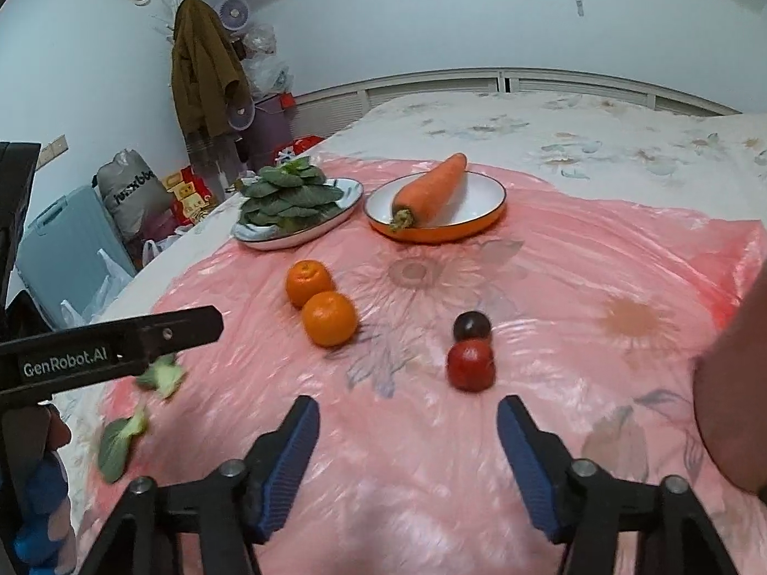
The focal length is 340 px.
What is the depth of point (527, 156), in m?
0.505
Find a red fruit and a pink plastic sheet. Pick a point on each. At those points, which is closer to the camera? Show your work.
Red fruit: at (471, 358), depth ≈ 20.4 cm
Pink plastic sheet: at (410, 547), depth ≈ 14.0 cm
Compare the depths: 14.0 < 20.4
Answer: pink plastic sheet
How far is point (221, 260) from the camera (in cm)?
38.9
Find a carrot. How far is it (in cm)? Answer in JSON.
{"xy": [419, 201], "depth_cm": 33.9}
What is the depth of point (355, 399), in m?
0.219
